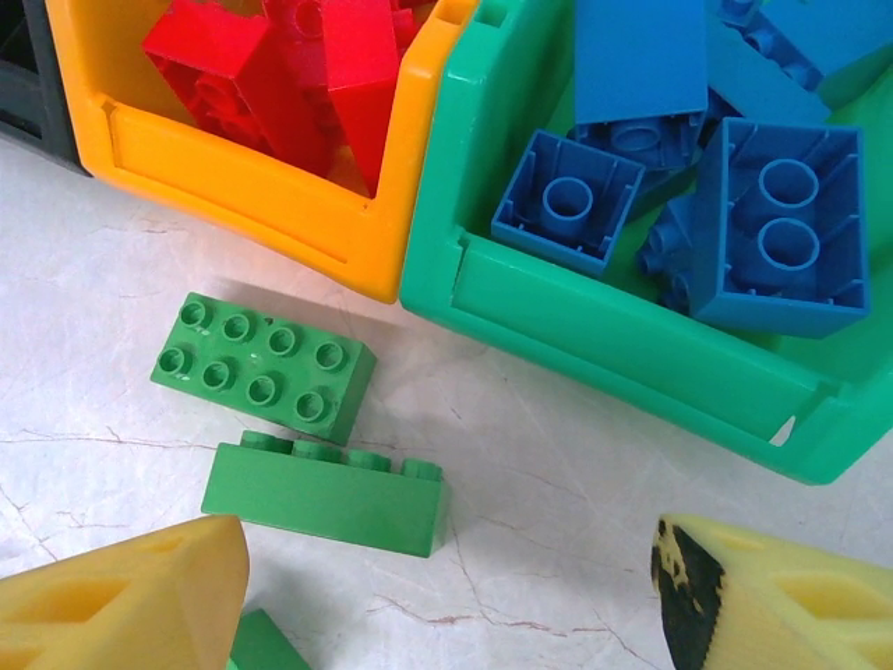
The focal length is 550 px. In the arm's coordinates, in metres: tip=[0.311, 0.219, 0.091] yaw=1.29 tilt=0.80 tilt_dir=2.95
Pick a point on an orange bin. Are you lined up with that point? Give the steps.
Orange bin: pixel (253, 175)
Going straight down, the gripper lands at: (471, 536)
Error right in the picture ≈ -0.059 m
Error up in the picture ≈ 0.101 m
Picture right, in the arm's axes = (cos(yaw), sin(yaw)) = (cos(1.29), sin(1.29)) = (0.277, 0.961)
Picture up, in the arm's axes = (-sin(yaw), cos(yaw)) = (-0.961, 0.277)
Move = error right × picture right + error up × picture up = -0.059 × (0.277, 0.961) + 0.101 × (-0.961, 0.277) = (-0.113, -0.029) m
New position = tip + move = (0.311, 0.219) + (-0.113, -0.029) = (0.198, 0.190) m
Distance to move = √((-0.113)² + (-0.029)²) = 0.117 m
Lined up (within 0.02 m)? 0.117 ≥ 0.02, so no
